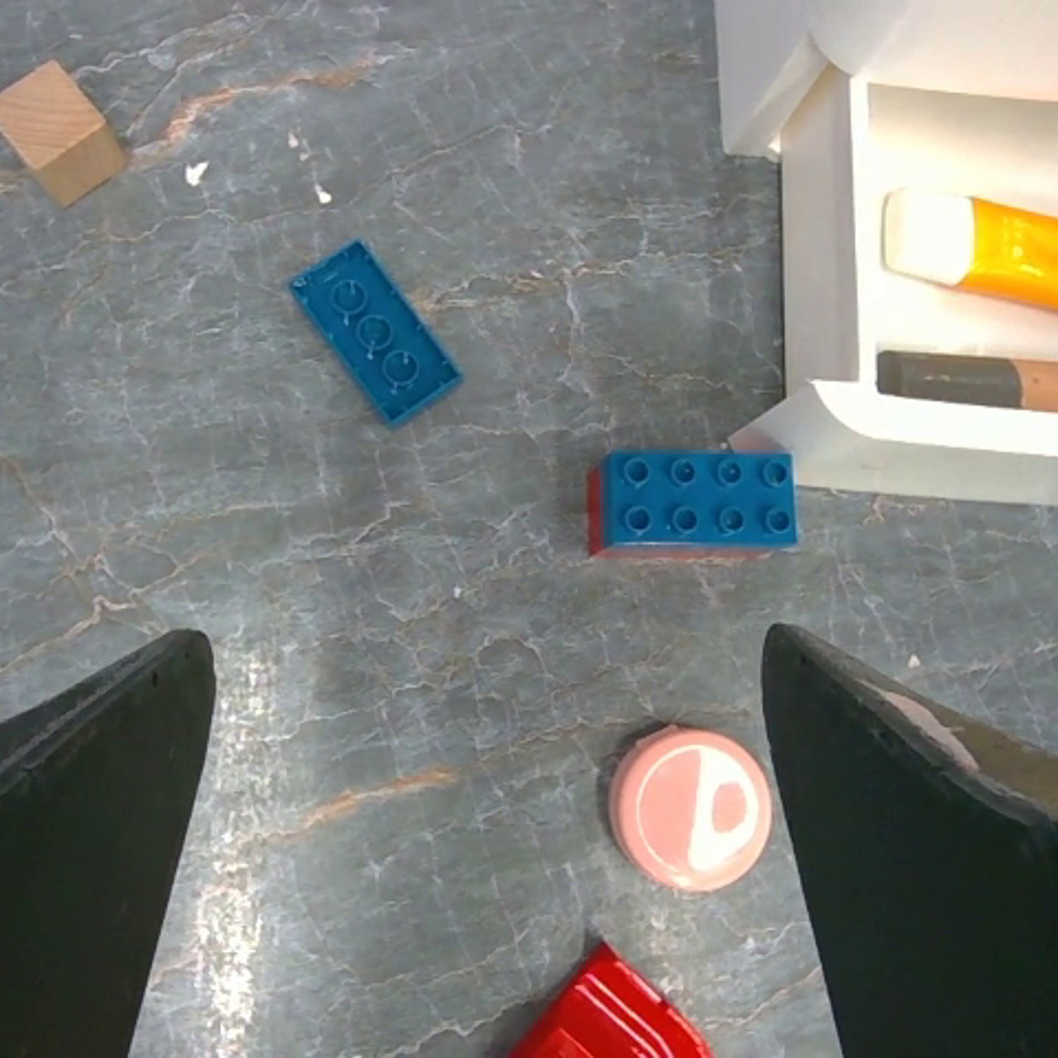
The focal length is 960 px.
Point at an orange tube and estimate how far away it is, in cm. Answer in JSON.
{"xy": [1037, 245], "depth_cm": 35.4}
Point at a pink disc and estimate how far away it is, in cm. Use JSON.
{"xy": [684, 807], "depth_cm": 32.5}
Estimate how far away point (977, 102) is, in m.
0.381
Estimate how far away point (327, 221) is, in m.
0.357
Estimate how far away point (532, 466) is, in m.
0.352
